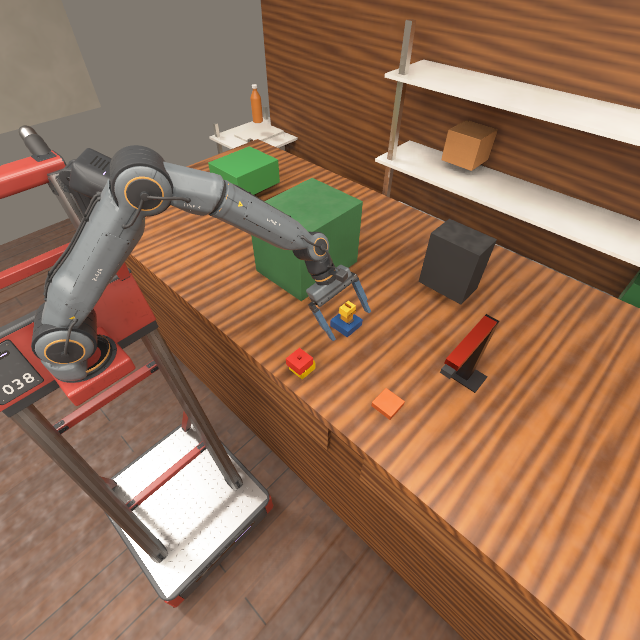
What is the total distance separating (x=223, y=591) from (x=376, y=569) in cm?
65.2

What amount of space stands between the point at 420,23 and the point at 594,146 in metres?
0.926

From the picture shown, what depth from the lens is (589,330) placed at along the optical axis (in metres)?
1.376

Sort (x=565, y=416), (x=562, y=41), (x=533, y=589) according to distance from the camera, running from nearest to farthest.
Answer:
(x=533, y=589) < (x=565, y=416) < (x=562, y=41)

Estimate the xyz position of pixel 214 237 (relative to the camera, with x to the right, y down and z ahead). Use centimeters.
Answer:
(-47.1, -36.8, 173.8)

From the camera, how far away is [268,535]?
1.771 meters

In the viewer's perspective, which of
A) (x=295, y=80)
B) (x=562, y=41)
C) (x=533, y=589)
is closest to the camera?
(x=533, y=589)

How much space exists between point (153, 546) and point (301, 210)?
1366 mm

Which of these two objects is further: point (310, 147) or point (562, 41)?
point (310, 147)

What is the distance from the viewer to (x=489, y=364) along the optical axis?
50.05 inches

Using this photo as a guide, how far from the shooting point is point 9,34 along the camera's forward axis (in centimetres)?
438.0

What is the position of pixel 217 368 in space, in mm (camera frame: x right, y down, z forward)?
(-503, 238, 1912)

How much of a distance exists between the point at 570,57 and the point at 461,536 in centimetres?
169.3

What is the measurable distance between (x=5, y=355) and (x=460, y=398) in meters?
1.211

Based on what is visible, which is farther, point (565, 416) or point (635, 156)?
point (635, 156)

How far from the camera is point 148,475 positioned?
1.762 m

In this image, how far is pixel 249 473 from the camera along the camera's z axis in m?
1.772

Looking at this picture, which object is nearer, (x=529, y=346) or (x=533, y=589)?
(x=533, y=589)

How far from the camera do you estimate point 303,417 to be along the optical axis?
1.389 m

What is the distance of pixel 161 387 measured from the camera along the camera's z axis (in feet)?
7.558

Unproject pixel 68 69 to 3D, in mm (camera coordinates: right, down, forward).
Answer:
(-3179, -3166, 4923)

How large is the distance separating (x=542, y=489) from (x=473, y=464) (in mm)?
173

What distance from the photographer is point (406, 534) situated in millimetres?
1347
